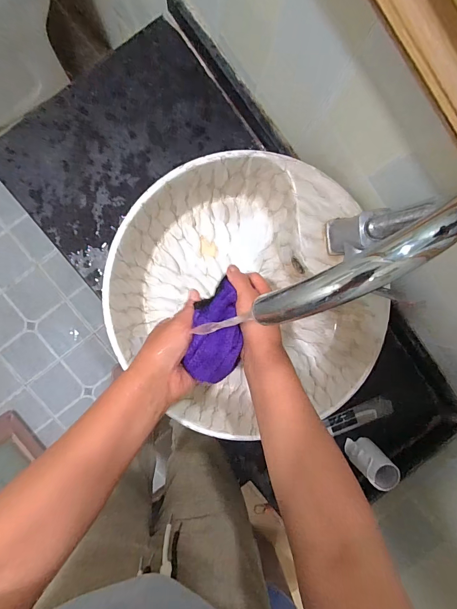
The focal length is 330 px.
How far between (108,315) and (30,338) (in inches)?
35.61

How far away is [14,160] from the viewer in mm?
571

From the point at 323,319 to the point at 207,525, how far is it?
37.2 centimetres

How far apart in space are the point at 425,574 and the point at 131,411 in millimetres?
475

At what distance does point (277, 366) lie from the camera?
365mm

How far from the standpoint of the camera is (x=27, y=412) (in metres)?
1.167

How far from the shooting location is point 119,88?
57.2 cm

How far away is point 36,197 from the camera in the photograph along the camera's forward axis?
22.70 inches

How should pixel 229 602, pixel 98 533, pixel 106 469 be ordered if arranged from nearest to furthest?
1. pixel 106 469
2. pixel 229 602
3. pixel 98 533

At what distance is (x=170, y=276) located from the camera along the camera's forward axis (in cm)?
54.5

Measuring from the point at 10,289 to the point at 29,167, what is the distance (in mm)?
736

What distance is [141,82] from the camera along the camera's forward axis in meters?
0.574

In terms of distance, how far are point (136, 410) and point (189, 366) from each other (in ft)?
0.256

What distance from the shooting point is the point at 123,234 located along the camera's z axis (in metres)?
0.448

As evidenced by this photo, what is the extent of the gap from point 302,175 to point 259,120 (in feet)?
0.575

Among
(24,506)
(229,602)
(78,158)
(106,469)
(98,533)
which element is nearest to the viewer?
(24,506)

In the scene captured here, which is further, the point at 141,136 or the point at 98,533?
the point at 141,136

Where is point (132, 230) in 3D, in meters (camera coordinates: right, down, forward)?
(-0.130, -0.100, 0.458)

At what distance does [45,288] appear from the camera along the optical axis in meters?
1.175

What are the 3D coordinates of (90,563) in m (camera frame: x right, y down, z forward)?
(-0.167, 0.316, 0.403)

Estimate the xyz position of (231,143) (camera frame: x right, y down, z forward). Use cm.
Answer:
(0.7, -28.6, 59.9)

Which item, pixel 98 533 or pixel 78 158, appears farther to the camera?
pixel 78 158

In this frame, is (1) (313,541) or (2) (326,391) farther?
(2) (326,391)
